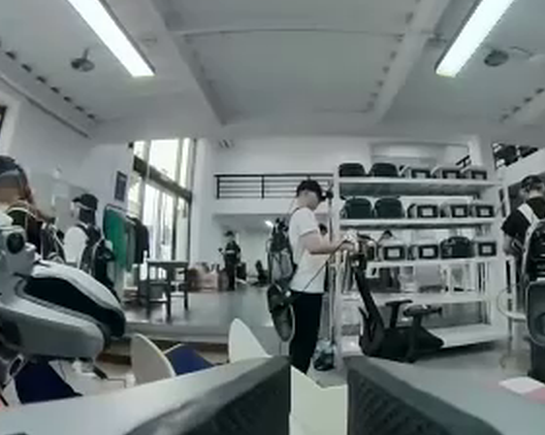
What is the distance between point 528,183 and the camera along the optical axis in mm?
1849

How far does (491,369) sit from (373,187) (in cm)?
222.7

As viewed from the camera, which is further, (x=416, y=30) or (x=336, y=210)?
(x=336, y=210)

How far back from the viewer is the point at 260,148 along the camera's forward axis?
4.933 metres

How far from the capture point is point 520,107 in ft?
9.744

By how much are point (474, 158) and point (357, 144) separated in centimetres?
191.5

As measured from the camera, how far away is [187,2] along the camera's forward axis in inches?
78.06

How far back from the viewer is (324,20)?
2.129 meters

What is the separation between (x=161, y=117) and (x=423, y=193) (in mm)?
3508

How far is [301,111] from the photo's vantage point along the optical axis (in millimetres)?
3640

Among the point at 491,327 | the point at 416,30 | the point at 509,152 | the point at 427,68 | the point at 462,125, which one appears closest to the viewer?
the point at 416,30

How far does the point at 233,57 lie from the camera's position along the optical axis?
104.49 inches

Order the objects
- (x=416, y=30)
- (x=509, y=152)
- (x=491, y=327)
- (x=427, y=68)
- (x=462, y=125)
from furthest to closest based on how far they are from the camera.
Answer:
(x=509, y=152) → (x=462, y=125) → (x=491, y=327) → (x=427, y=68) → (x=416, y=30)

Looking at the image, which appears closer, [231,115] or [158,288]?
[231,115]

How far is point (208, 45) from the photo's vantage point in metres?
2.487

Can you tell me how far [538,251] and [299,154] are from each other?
3.797 m

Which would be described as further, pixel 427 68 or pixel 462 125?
pixel 462 125

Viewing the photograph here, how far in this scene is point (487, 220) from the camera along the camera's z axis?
9.392 feet

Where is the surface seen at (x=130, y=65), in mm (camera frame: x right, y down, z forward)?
(-1178, -1222, 2163)

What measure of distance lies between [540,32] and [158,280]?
5.881 metres

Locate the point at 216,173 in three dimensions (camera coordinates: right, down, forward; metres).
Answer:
(-0.961, -0.737, 4.965)

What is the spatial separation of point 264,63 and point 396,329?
2.748 meters

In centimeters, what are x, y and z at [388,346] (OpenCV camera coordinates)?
(79.9, 91.8, 186.0)
